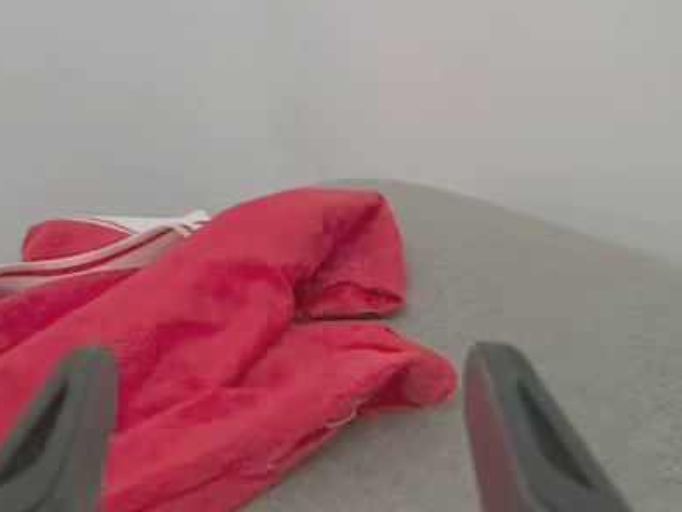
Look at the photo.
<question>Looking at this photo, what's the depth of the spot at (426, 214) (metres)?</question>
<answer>0.523</answer>
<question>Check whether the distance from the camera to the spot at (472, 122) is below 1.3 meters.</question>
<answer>Yes.</answer>
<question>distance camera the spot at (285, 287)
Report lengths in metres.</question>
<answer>0.373</answer>
